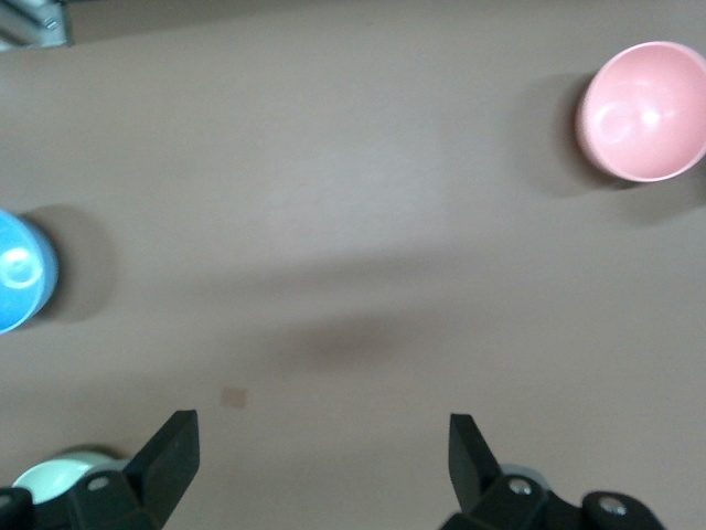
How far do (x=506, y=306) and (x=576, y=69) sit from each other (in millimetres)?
278

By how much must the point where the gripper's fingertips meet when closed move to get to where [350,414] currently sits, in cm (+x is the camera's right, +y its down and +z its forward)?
(0.4, 11.7, 34.5)

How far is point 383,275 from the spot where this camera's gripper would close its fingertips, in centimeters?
33.6

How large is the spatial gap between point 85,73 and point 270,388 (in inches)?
16.20

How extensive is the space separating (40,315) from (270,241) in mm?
285

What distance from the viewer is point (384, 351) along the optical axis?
502 millimetres

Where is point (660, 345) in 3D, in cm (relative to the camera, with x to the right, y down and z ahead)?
(36.4, 9.4, 50.6)

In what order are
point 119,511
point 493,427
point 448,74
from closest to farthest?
point 119,511
point 448,74
point 493,427

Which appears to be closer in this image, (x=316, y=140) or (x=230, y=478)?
(x=316, y=140)

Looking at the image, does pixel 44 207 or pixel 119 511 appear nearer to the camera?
pixel 119 511

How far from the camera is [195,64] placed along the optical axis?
0.470 metres

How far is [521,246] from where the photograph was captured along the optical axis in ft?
1.615

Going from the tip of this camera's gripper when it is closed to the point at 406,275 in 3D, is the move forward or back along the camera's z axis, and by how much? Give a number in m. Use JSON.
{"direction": "forward", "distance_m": 0.330}

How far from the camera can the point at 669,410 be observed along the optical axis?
1.684 ft

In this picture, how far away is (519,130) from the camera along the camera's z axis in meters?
0.480

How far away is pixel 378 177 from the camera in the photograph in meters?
0.483

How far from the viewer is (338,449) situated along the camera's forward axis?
1.682 feet

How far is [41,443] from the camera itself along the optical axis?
0.507 m

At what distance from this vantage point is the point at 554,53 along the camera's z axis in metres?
0.472

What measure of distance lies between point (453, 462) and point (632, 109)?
48.6cm

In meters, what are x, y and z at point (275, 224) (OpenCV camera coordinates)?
(-0.092, -0.048, 0.487)

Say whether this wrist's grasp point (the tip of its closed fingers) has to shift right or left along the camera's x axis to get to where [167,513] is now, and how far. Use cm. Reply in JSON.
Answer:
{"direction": "left", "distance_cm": 4.5}

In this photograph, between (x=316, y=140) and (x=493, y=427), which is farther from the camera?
(x=493, y=427)

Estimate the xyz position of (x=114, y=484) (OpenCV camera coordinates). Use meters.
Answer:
(-0.061, 0.054, 0.106)

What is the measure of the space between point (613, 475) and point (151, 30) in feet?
2.466

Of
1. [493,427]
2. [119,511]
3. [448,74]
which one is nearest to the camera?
[119,511]

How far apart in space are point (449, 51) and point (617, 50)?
18.8 cm
